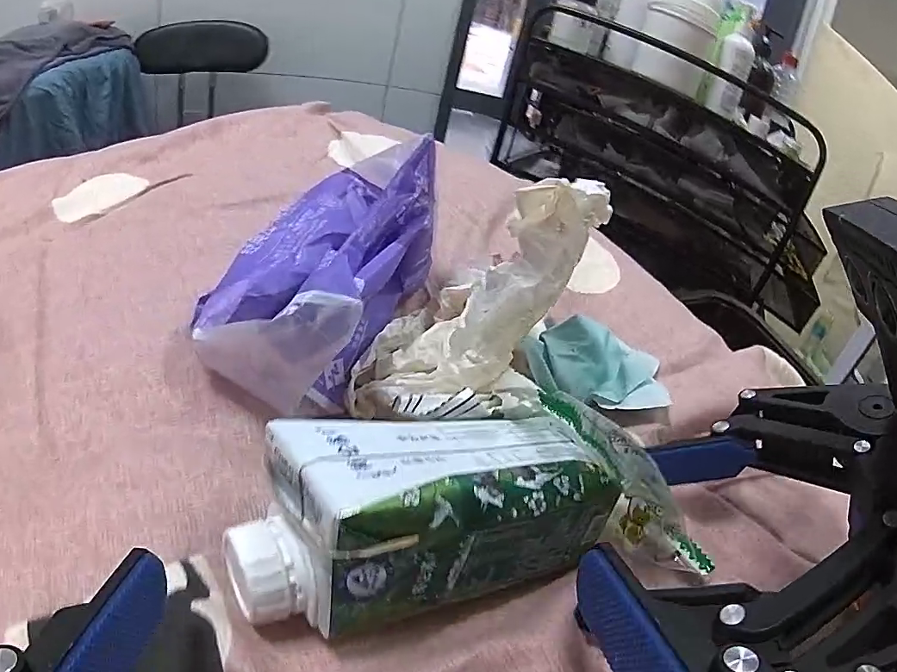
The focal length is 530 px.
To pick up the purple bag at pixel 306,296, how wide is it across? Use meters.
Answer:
approximately 0.07 meters
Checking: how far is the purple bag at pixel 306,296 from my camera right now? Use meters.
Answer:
approximately 0.18 meters
